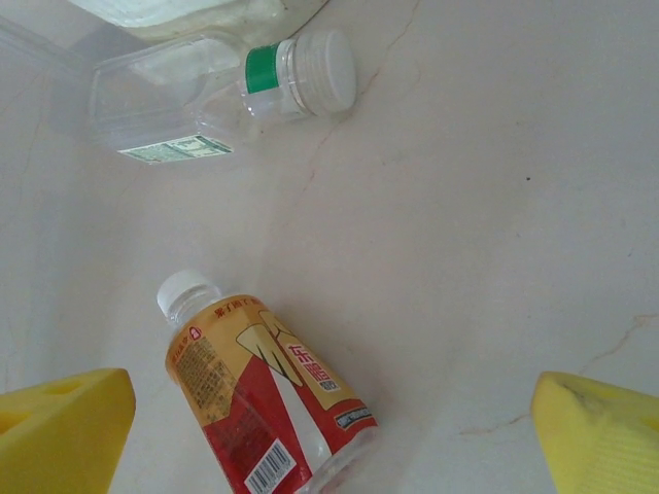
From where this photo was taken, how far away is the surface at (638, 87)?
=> 155mm
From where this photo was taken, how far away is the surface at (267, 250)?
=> 240mm
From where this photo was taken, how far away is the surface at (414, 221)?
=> 195mm
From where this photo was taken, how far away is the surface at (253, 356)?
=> 173mm
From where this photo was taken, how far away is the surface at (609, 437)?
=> 70mm
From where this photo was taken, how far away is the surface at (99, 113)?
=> 242mm
